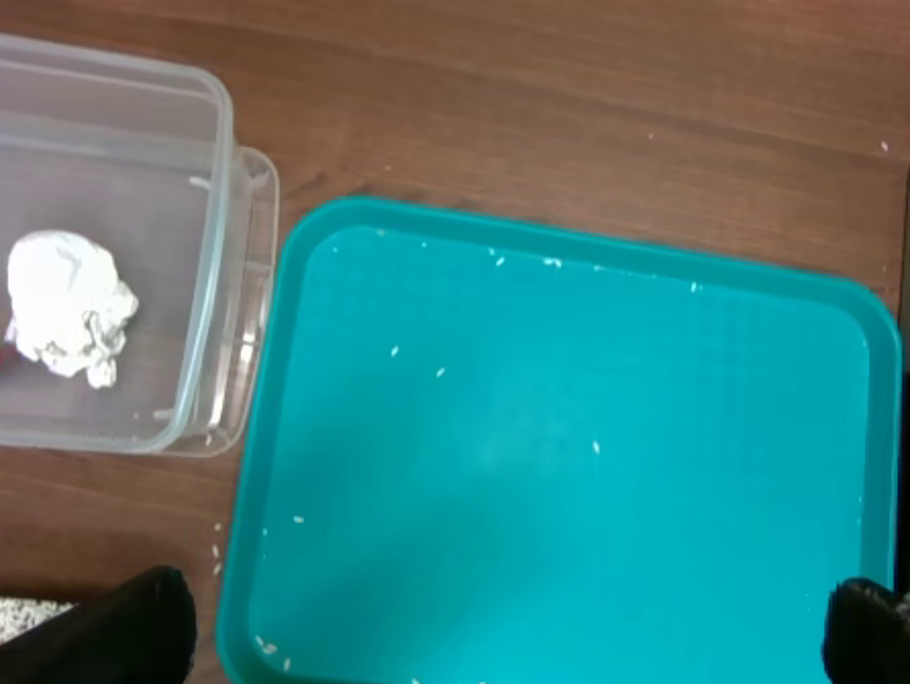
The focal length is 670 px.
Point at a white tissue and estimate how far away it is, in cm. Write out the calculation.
Position in the image: (72, 297)
Edges: (48, 367), (85, 239)
Apparent size = sqrt((85 - 48)**2 + (367 - 239)**2) = 133 px
Actual size ~ 7.3 cm
Distance from the camera = focal length * actual size / apparent size = 670 * 7.3 / 133 = 36.8 cm
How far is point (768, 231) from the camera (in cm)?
46.1
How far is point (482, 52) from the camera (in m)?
0.45
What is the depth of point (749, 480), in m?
0.43
